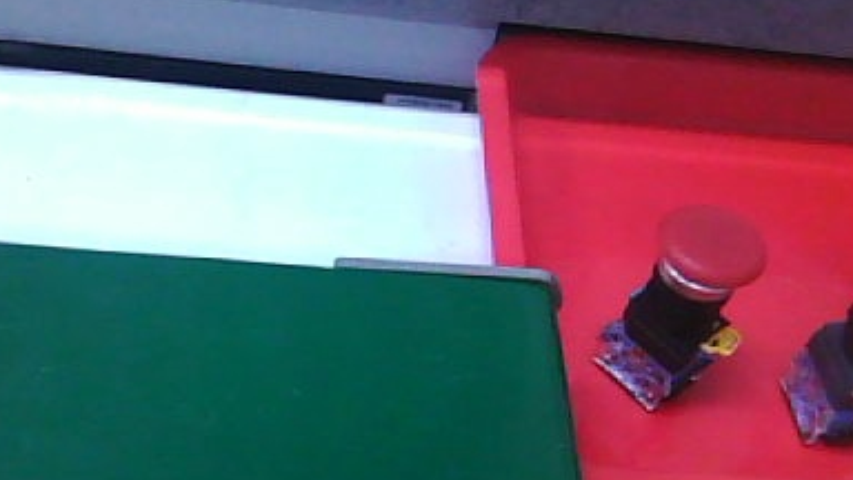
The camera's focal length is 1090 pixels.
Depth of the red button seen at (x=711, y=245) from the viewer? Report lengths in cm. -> 38.2 centimetres
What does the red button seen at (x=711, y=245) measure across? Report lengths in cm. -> 3.8 centimetres
